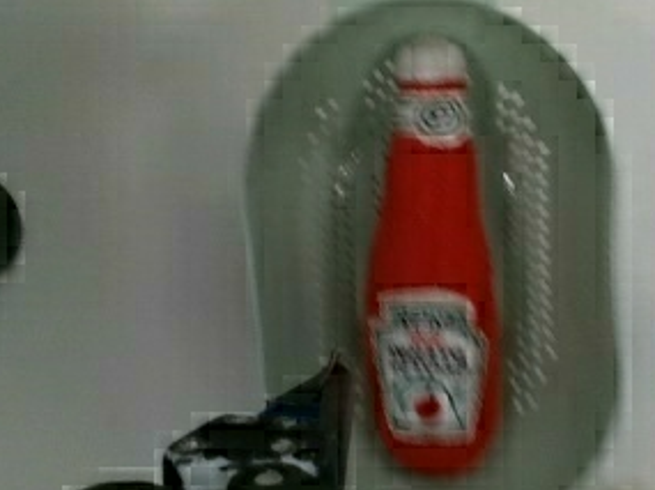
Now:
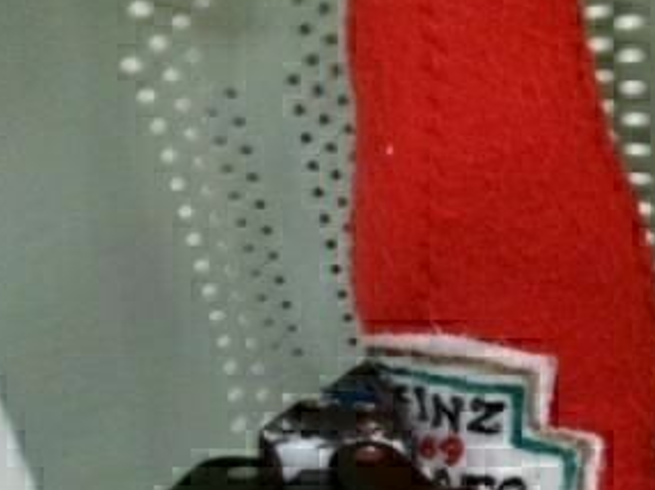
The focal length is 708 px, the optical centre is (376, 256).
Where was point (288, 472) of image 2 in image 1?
on the gripper
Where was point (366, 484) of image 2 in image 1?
on the gripper
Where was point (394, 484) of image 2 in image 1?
on the gripper
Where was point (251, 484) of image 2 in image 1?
on the gripper
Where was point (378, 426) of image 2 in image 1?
on the gripper
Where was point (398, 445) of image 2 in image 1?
on the gripper
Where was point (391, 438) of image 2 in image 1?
on the gripper
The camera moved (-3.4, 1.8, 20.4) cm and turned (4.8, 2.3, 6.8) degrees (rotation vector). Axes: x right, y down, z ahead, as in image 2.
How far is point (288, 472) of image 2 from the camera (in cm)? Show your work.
Same point in image 1: it moves with the camera, so can't triangulate
Depth by eye: about 11.2 cm
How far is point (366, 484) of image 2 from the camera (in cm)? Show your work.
Same point in image 1: it moves with the camera, so can't triangulate
Depth by eye: about 10.2 cm
